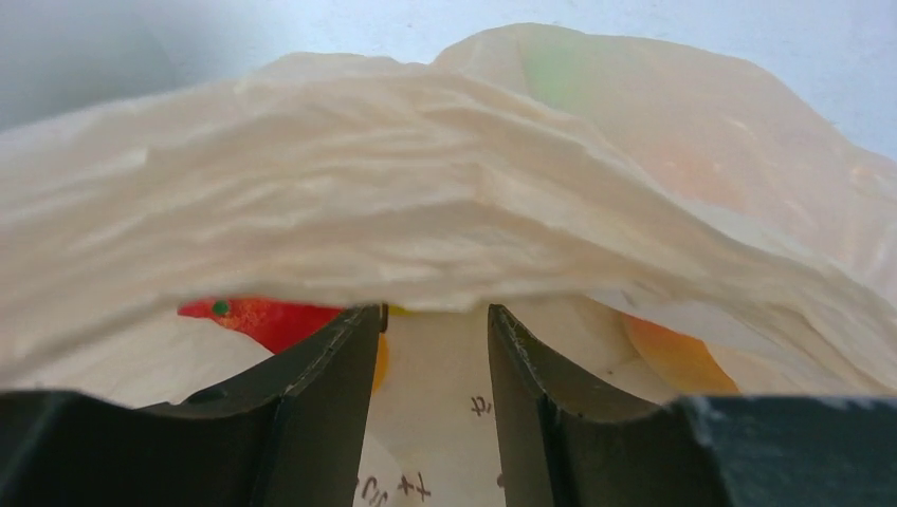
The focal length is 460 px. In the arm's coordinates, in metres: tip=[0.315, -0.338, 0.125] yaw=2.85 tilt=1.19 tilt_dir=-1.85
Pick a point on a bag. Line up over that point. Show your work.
Bag: pixel (578, 176)
Where the gripper would land: (444, 349)
Offset right in the image ≈ 0.063 m
Offset up in the image ≈ 0.072 m
Image right, in the arm's axes = (cos(yaw), sin(yaw)) = (cos(2.85), sin(2.85)) = (-0.958, 0.287)
Image up, in the arm's axes = (-sin(yaw), cos(yaw)) = (-0.287, -0.958)
Move = offset right · image right + offset up · image up = 0.063 · (-0.958, 0.287) + 0.072 · (-0.287, -0.958) = (-0.081, -0.051) m
Target = tip + move = (0.315, -0.338) + (-0.081, -0.051) = (0.234, -0.389) m
Length of the move = √((-0.081)² + (-0.051)²) = 0.096 m
Already lined up (within 0.02 m)? 0.096 ≥ 0.02, so no
